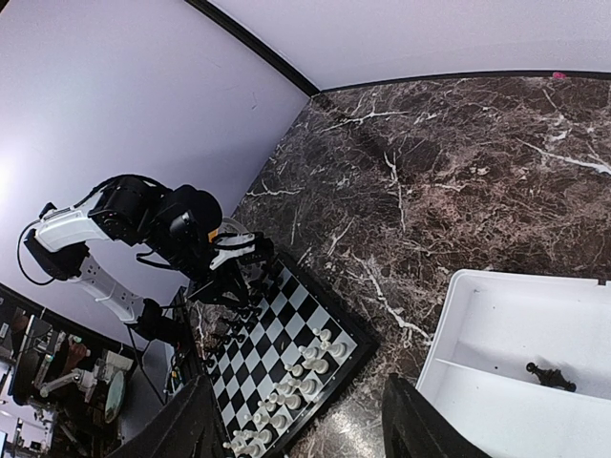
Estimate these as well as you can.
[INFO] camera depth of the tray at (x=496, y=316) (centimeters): 25.4
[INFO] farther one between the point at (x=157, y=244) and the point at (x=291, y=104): point at (x=291, y=104)
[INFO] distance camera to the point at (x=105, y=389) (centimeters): 101.4
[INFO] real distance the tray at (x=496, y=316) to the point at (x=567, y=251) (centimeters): 9.1
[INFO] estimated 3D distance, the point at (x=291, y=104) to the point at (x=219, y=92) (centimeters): 22.5
